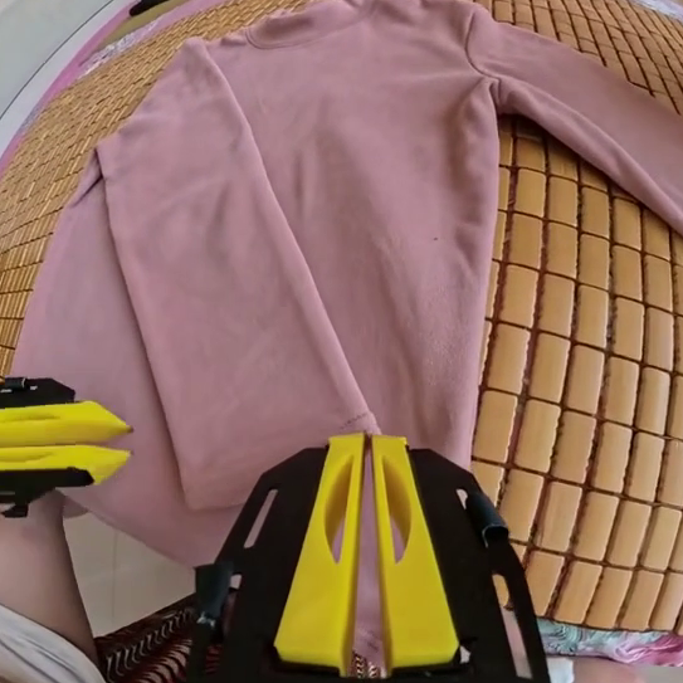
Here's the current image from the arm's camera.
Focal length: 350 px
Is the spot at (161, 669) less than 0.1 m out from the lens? no
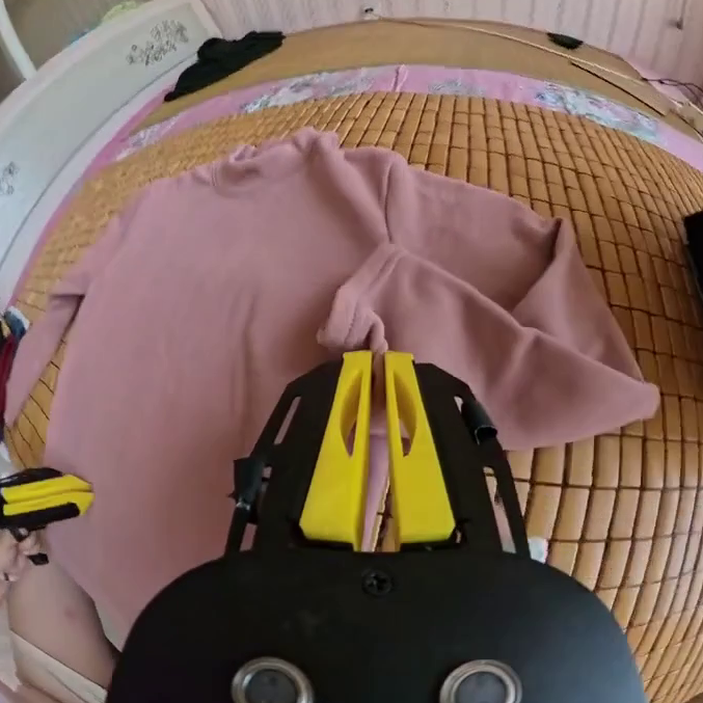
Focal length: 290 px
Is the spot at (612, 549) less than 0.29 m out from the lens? yes
